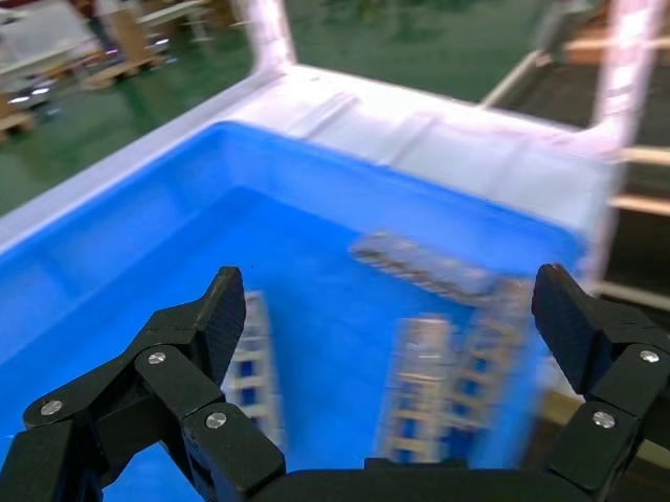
From the camera, how far is the point at [265, 453] in centimeters? Digits only.
7.8
Looking at this photo, is the point at [648, 355] or the point at [329, 151] farther from where the picture was taken?
point at [329, 151]
Quick one: the point at [462, 283] nearer the lens than the point at [533, 369]?
No
